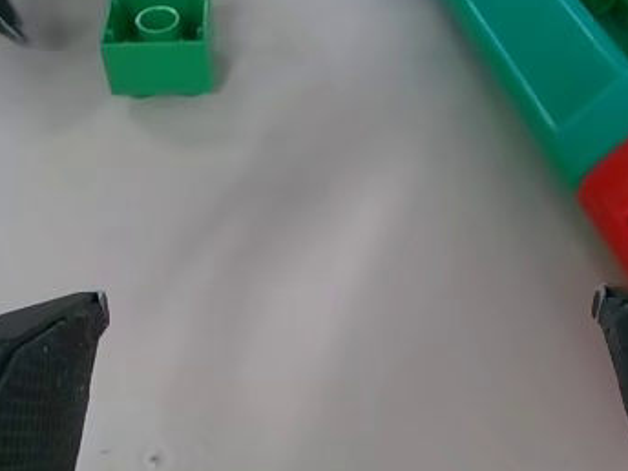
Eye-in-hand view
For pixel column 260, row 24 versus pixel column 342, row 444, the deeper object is pixel column 260, row 24.
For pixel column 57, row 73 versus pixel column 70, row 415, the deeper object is pixel column 57, row 73.
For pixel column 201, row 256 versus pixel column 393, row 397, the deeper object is pixel column 201, row 256.
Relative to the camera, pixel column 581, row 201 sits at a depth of 18 centimeters.
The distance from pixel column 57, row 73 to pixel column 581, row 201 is 18 centimeters.
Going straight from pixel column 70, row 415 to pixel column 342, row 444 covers 9 centimeters.
